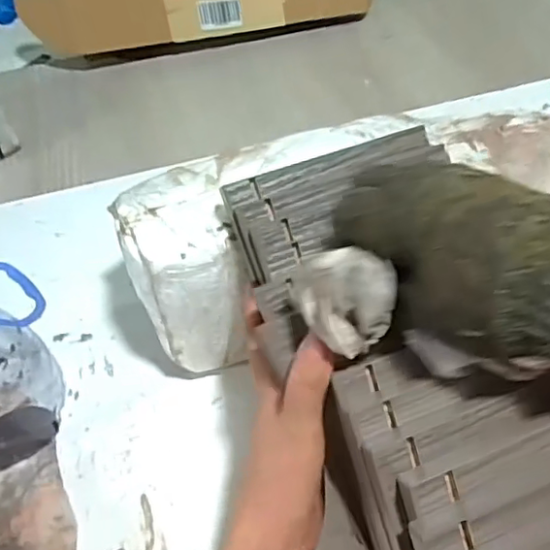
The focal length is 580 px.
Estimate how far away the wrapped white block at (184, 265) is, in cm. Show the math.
Endpoints: (162, 172), (210, 372)
Real size ≈ 15.1 cm
Apparent size = √((210 − 162)² + (372 − 172)²) = 206 px
Distance = focal length × real size / apparent size = 580 × 15.1 / 206 = 42.5 cm
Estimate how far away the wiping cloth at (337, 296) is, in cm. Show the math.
Endpoints: (347, 247), (347, 358)
Real size ≈ 5.3 cm
Apparent size = 358 − 247 = 111 px
Distance = focal length × real size / apparent size = 580 × 5.3 / 111 = 27.7 cm
